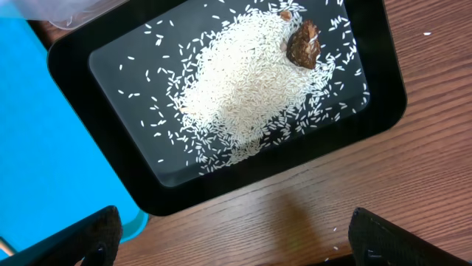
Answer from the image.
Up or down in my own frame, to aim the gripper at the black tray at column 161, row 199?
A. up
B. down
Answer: B
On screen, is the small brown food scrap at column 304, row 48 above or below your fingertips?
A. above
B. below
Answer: A
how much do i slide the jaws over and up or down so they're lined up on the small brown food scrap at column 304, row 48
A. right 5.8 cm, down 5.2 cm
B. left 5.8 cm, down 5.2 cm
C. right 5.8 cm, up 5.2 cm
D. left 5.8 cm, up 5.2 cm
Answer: C
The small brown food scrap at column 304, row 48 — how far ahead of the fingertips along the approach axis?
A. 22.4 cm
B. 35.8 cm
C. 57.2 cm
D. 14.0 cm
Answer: D
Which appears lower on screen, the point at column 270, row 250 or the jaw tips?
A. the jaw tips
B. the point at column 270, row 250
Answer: B
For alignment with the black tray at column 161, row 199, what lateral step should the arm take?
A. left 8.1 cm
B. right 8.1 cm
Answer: A
